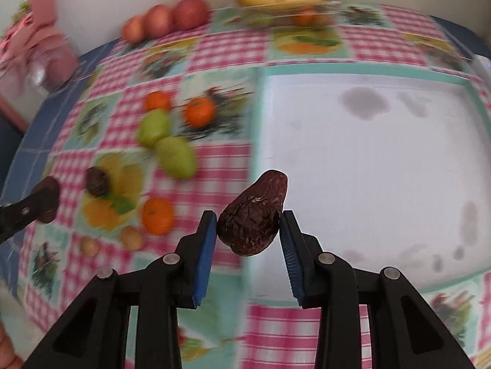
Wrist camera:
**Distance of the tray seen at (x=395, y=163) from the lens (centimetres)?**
18.2

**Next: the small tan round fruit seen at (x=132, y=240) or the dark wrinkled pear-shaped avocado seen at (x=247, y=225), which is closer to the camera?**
dark wrinkled pear-shaped avocado

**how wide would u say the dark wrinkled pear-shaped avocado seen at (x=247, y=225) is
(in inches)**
1.2

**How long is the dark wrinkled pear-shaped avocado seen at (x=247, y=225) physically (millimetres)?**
47

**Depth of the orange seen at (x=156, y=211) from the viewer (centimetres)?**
18.5

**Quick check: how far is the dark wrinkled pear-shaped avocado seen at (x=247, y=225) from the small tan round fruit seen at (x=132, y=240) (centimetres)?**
13.8

